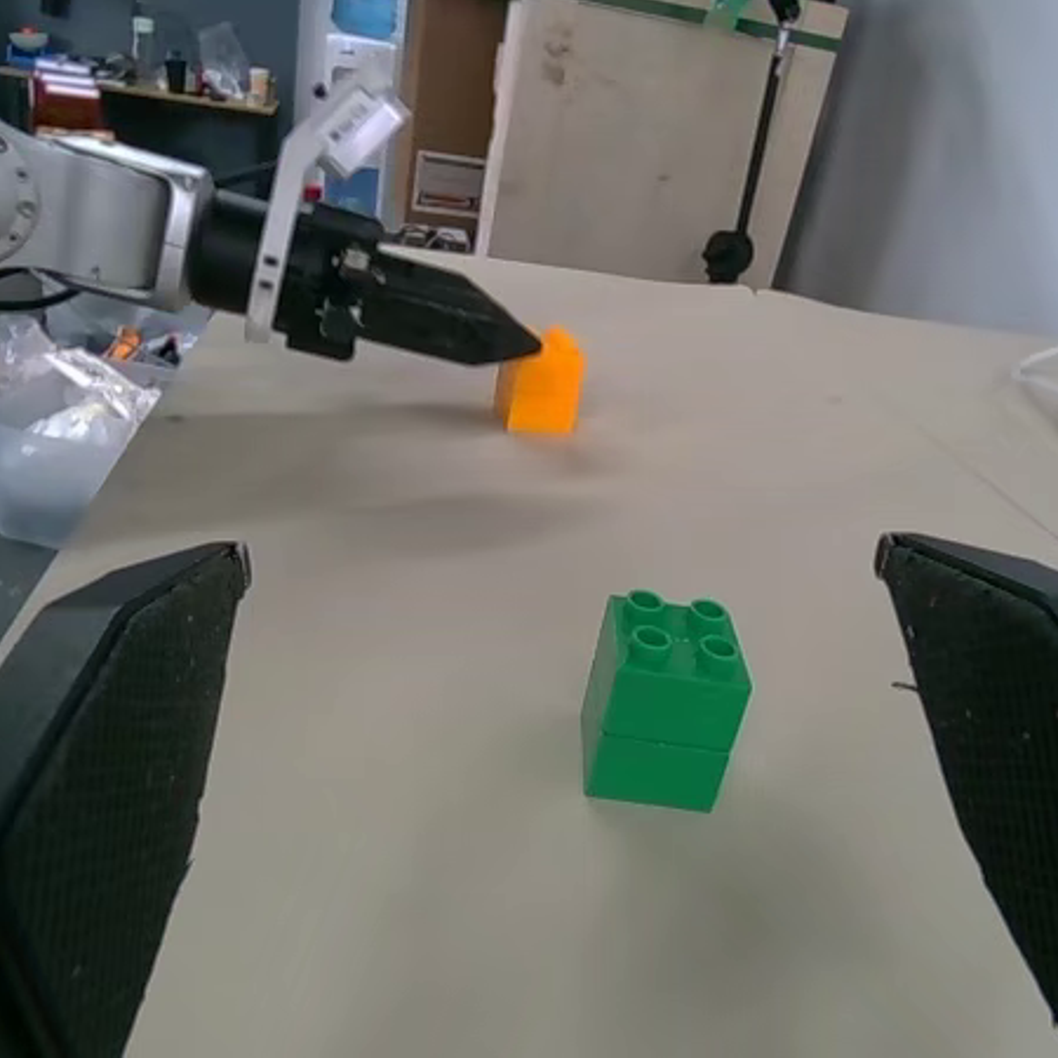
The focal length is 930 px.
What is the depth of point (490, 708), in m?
0.242
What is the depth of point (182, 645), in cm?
8.4
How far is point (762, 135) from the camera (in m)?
1.152
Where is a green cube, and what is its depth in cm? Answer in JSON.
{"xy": [661, 704], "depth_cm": 21.2}
